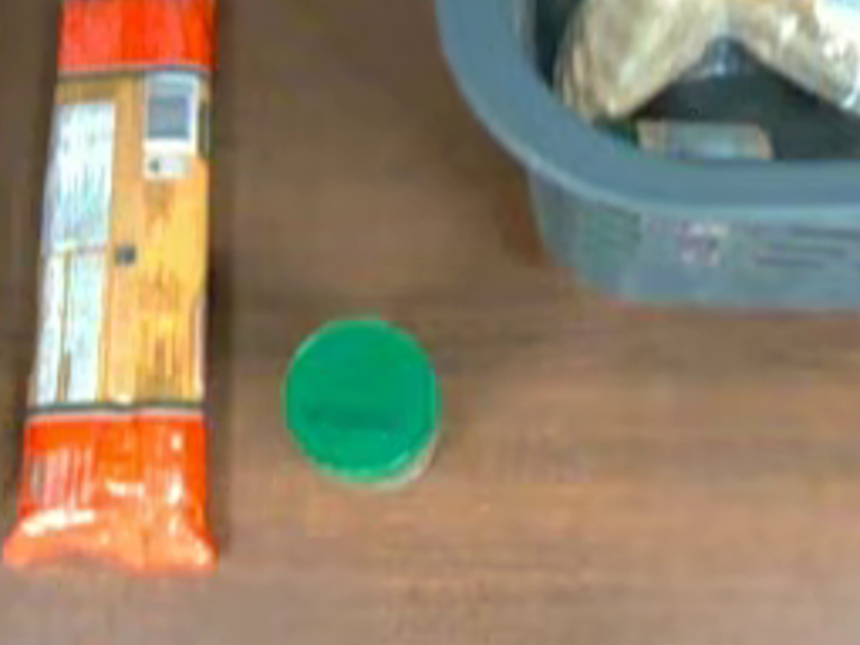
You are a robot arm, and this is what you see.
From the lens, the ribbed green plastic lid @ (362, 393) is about 46.2 centimeters away.
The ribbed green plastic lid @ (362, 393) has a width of 6.4 centimeters.
